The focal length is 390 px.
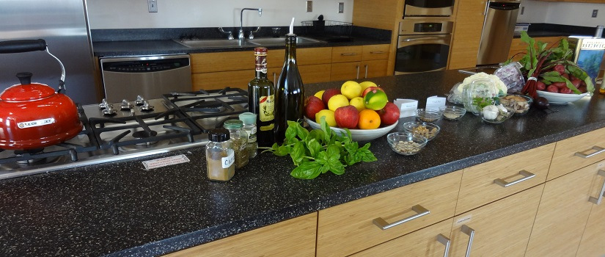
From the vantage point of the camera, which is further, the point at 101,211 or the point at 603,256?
the point at 603,256

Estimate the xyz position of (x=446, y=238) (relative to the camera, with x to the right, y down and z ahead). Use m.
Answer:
(0.41, 0.32, 1.13)

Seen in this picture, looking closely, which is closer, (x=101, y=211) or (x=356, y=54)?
(x=101, y=211)

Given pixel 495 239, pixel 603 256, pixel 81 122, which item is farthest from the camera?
pixel 603 256

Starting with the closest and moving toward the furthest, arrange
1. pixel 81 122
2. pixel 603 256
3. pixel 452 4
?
1. pixel 81 122
2. pixel 603 256
3. pixel 452 4

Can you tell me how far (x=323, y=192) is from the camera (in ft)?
2.83

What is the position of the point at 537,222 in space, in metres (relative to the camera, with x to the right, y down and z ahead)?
(0.88, 0.35, 1.47)

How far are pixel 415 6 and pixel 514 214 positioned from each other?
8.94ft

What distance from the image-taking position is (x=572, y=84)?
5.20 ft

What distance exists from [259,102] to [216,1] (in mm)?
2558

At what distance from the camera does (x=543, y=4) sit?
526 centimetres

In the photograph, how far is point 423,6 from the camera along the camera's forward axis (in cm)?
370

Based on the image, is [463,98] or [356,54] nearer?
[463,98]

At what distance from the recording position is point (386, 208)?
3.22 ft

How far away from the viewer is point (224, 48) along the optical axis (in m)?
2.87

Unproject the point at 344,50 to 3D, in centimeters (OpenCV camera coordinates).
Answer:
(36, -68, 340)

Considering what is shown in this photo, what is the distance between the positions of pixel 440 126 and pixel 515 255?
0.60 m

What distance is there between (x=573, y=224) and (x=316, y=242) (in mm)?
1359

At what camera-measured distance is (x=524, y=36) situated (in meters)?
1.67

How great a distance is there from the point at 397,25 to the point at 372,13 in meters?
0.32

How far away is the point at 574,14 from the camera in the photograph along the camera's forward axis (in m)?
5.11

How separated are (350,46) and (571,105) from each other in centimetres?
201

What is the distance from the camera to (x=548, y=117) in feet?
4.78
